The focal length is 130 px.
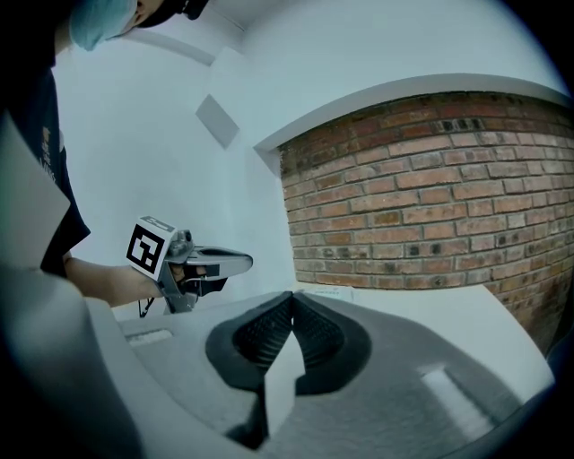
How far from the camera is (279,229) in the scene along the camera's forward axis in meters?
0.635

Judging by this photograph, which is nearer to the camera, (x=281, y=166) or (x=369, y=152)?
(x=369, y=152)

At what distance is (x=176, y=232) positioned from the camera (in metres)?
0.176

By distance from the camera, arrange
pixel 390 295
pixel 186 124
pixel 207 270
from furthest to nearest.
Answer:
pixel 186 124, pixel 390 295, pixel 207 270

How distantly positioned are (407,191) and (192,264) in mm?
599

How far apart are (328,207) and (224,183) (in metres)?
0.485

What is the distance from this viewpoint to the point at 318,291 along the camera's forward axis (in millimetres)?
437

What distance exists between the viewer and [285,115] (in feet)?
1.422

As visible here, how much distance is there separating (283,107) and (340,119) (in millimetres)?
237

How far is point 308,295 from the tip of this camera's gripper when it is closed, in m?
0.024

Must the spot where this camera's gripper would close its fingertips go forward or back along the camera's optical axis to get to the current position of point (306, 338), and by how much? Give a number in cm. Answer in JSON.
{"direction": "back", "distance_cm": 2.2}

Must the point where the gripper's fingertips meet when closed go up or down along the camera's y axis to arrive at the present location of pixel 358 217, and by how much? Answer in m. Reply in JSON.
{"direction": "up", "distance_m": 0.095}

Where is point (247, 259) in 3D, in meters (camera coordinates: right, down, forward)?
(-0.068, 0.052, 0.220)

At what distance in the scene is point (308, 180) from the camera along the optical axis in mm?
583

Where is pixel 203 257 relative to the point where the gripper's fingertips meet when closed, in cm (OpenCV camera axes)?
(-12.2, -0.9, 7.7)

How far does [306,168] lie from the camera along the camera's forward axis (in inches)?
22.87

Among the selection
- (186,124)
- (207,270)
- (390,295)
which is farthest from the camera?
(186,124)

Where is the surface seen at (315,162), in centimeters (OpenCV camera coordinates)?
(11.7, -28.7, 55.2)

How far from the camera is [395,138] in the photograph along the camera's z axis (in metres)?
0.355

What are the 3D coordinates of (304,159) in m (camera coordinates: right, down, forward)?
(0.073, -0.318, 0.579)

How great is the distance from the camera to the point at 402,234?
388 millimetres

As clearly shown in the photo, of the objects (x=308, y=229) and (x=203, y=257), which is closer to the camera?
(x=203, y=257)

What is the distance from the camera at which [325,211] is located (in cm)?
55.2

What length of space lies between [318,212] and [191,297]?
1.699 feet

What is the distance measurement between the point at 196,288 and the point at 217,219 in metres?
0.421

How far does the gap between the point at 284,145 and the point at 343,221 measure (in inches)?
18.90
